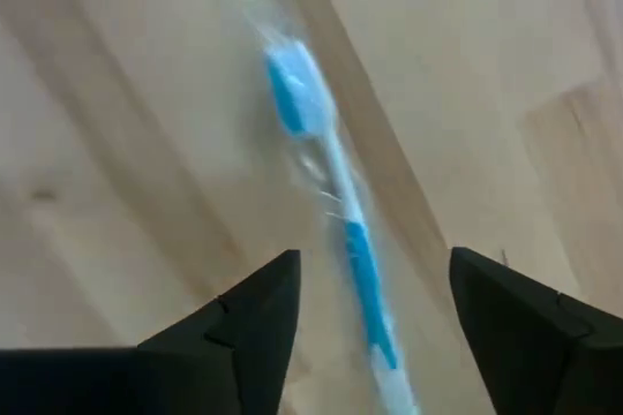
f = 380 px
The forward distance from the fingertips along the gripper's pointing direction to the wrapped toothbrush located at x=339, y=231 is 0.04 meters.
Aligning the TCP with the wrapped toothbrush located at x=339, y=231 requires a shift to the left.
